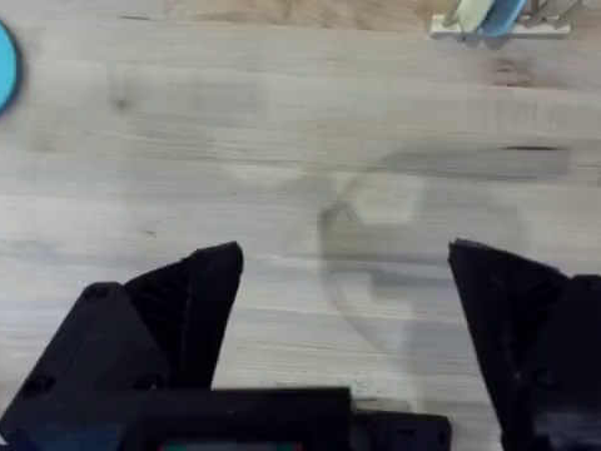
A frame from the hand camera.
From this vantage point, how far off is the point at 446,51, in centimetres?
42.9 centimetres
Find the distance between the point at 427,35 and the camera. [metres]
0.430 metres
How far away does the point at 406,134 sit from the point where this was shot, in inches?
17.4 inches
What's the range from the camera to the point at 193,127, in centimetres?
46.6 centimetres
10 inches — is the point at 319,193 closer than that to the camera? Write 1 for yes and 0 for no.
0
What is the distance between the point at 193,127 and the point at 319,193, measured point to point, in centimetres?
14.2 centimetres
